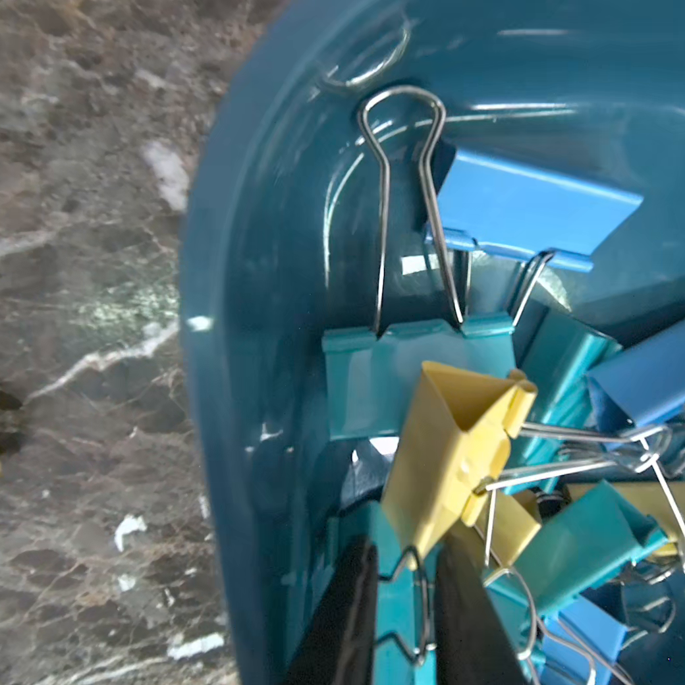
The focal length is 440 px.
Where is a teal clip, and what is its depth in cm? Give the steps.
Pixel: (598, 537)
Endpoints: (527, 586), (636, 510)
Span in the image = √((636 - 527)² + (586 - 510)²) = 133 px
Physical span ≈ 3.8 cm
Distance from the camera = focal length × physical span / span in the image = 440 × 3.8 / 133 = 12.6 cm
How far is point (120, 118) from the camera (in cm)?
10.2
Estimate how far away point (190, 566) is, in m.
0.140
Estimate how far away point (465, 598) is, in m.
0.075
